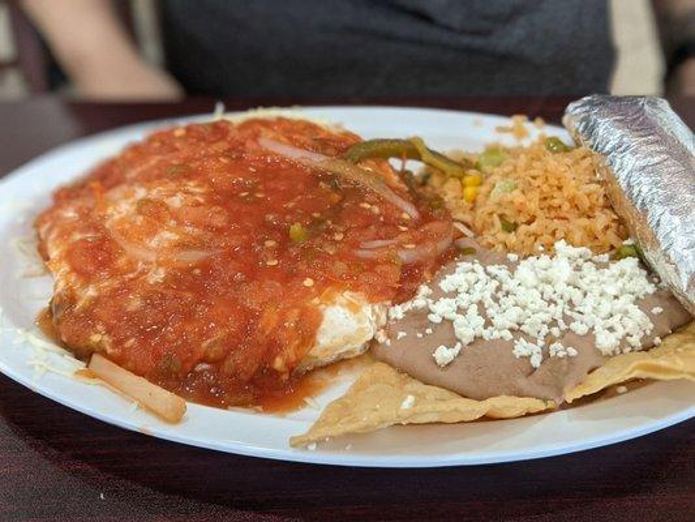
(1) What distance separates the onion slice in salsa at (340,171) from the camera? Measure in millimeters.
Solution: In camera coordinates, the onion slice in salsa at (340,171) has a depth of 502 mm.
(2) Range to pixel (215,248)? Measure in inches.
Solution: The distance between the lens and pixel (215,248) is 18.1 in.
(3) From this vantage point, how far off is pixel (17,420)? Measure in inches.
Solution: Along the camera's viewing axis, pixel (17,420) is 17.0 in out.
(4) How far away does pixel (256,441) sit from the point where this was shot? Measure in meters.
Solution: Pixel (256,441) sits 0.394 m from the camera.
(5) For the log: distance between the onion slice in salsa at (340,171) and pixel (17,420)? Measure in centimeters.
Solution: Pixel (17,420) lies at a distance from the onion slice in salsa at (340,171) of about 16.4 cm.
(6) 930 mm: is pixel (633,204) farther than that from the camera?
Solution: No.
